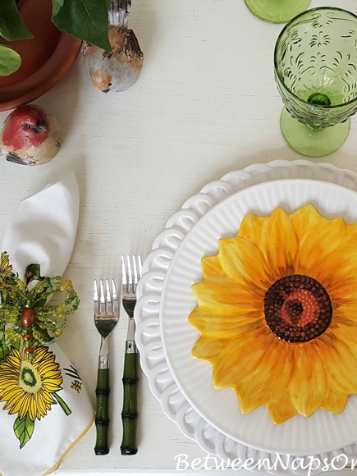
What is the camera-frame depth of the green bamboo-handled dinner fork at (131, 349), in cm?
62.4
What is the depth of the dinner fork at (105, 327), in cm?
63.0
